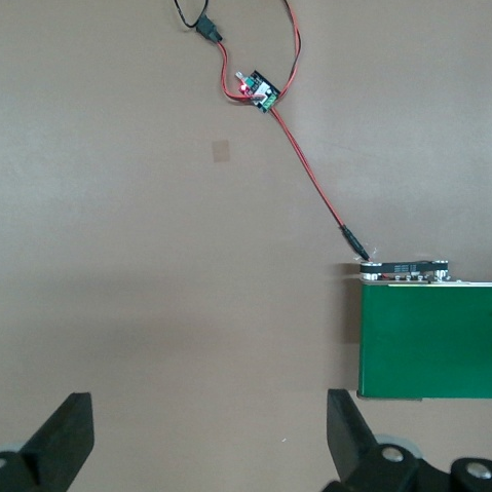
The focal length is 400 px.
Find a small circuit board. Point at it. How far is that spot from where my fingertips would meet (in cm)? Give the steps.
Where the fingertips would meet: pixel (212, 400), depth ≈ 16.4 cm
Small circuit board: pixel (256, 85), depth ≈ 54.3 cm
Forward = object depth - fingertip depth = 54.3 - 16.4 = 37.9 cm
Right of the fingertips ≈ 3.6 cm
Down from the fingertips ≈ -28.7 cm
Total distance = √(forward² + right² + down²) = √(37.9² + 3.6² + (-28.7)²) = 47.7 cm
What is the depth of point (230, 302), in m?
0.581
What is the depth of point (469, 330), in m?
0.502
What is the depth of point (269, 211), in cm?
56.7
